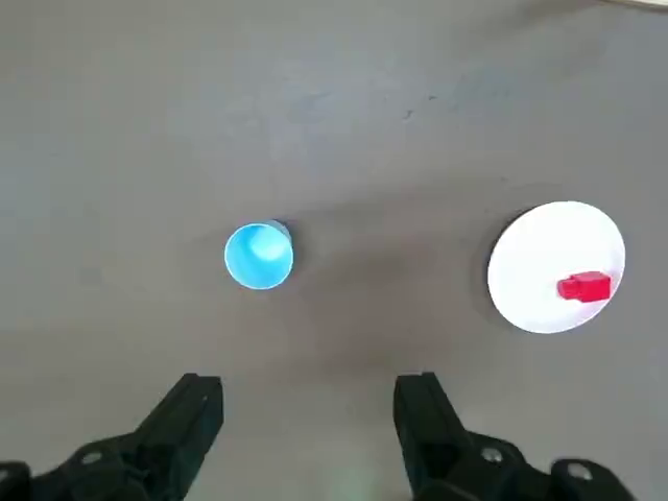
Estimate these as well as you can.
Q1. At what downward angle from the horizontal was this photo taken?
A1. 75 deg

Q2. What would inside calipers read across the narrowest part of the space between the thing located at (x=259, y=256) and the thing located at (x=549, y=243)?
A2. 25.7 cm

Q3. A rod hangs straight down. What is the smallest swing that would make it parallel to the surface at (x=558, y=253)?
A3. 90 deg

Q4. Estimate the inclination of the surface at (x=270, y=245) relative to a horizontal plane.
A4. 2 deg

